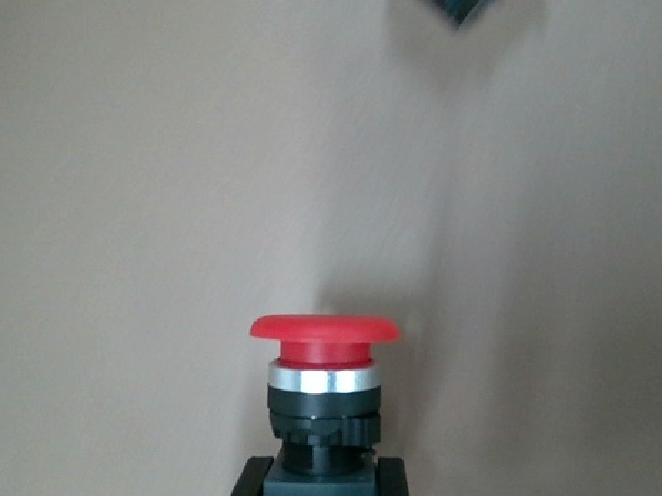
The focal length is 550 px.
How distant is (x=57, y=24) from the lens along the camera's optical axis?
8.61 inches

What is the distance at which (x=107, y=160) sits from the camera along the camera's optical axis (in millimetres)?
210

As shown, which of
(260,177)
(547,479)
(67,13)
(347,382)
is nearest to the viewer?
(347,382)

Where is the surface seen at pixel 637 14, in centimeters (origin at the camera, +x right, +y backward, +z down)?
(10.1, -18.1, -7.7)

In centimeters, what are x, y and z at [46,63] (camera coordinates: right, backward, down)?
(-10.8, -21.8, -7.0)

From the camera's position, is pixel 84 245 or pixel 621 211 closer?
pixel 621 211

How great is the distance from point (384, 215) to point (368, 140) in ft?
0.09

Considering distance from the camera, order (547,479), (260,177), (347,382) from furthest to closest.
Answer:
(260,177), (547,479), (347,382)

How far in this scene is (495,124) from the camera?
18.6cm

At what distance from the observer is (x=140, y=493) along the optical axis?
0.639 feet

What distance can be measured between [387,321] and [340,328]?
1.6cm

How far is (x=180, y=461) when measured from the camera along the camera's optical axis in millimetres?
193

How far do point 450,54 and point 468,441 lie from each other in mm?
131

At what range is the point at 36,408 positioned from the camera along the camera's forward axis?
20.5cm

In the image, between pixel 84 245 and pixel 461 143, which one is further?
pixel 84 245

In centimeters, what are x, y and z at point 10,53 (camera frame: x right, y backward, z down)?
(-12.2, -22.1, -7.4)

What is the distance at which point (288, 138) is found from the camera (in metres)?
0.20

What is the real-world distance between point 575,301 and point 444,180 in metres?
0.06

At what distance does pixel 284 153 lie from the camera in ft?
0.65

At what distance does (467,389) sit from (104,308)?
13.2cm

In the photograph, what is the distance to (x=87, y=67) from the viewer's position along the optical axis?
8.46 inches

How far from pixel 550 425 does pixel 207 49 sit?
17.7 cm
